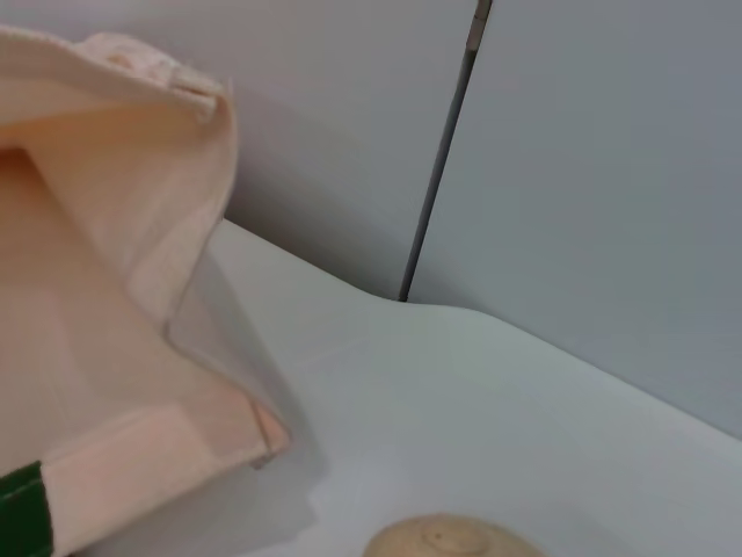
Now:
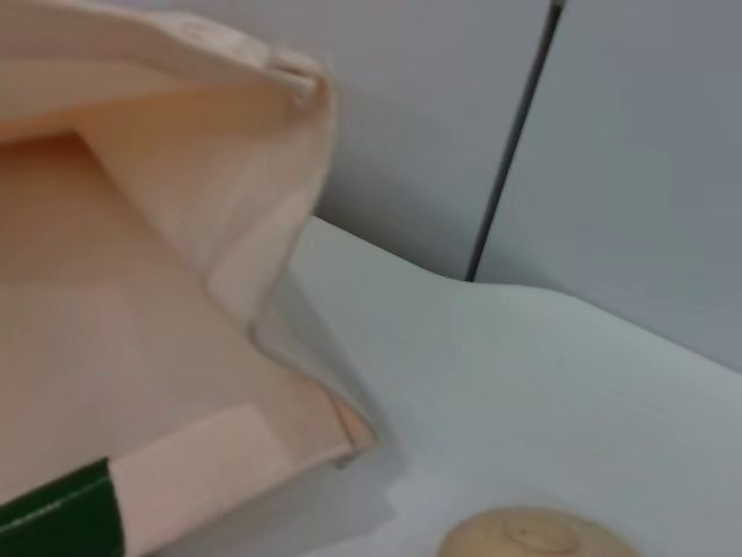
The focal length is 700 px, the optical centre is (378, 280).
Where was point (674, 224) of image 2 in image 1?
[583, 249]
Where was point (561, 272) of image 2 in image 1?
[485, 292]
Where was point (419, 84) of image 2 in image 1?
[353, 112]
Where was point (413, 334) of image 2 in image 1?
[342, 348]
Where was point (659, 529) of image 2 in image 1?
[562, 532]
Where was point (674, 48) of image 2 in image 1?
[579, 87]
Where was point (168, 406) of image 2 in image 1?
[98, 413]
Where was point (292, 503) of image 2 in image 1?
[216, 506]
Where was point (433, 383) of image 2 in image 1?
[359, 394]
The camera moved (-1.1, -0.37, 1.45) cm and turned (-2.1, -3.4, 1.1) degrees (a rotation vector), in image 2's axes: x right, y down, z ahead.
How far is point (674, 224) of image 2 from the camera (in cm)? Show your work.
Match in image 1: (583, 249)
Lens distortion: small
Corrected for the turn = (583, 249) rotated by (2.1, 3.4, -1.1) degrees = (629, 218)
Parallax in x = 629 - 674 = -45 px
Pixels from centre = 629 - 378 = 251 px
Depth = (focal length * move right - pixels from centre * move ahead) / parallax = (700 * (-1.1) - 251 * 1.45) / (-45) = (-770 - 363.95) / (-45) = -1133.95 / (-45) = 25.2 cm
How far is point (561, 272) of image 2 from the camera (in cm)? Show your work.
Match in image 1: (485, 292)
Lens distortion: small
Corrected for the turn = (485, 292) rotated by (2.1, 3.4, -1.1) degrees = (528, 264)
Parallax in x = 528 - 561 = -33 px
Pixels from centre = 528 - 378 = 150 px
Depth = (focal length * move right - pixels from centre * move ahead) / parallax = (700 * (-1.1) - 150 * 1.45) / (-33) = (-770 - 217.5) / (-33) = -987.5 / (-33) = 29.9 cm
